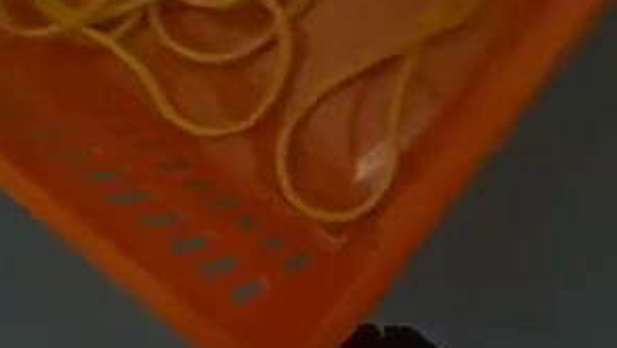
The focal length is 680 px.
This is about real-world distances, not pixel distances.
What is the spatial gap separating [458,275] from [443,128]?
33 mm

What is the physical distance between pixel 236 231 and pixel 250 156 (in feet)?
0.075

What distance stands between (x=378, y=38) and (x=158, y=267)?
0.071 meters

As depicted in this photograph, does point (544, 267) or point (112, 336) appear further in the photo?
point (112, 336)

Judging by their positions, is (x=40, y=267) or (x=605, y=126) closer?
(x=605, y=126)

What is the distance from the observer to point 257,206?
6.14 inches

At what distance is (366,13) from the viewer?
0.501 feet

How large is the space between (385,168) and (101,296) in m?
0.081

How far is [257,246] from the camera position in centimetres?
14.1

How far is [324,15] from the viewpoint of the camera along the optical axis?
15.5 centimetres

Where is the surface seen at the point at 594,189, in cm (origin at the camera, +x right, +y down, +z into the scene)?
(6.1, 0.3, 14.5)

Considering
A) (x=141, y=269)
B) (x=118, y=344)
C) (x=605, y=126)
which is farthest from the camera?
(x=118, y=344)

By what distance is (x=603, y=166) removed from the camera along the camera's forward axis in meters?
0.144

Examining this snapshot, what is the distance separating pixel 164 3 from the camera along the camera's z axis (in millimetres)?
165

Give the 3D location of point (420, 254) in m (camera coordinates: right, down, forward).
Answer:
(0.026, 0.018, 0.154)

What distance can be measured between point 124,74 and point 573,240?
0.359 feet

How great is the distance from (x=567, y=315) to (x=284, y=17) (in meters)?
0.090

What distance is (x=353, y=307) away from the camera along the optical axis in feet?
0.355

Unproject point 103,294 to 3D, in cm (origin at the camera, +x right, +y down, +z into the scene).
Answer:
(-5.2, 3.1, 17.4)

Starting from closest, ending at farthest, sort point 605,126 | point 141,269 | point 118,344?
point 141,269, point 605,126, point 118,344

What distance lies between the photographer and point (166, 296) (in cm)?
11.1

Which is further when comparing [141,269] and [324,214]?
[324,214]

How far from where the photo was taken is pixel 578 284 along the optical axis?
145mm
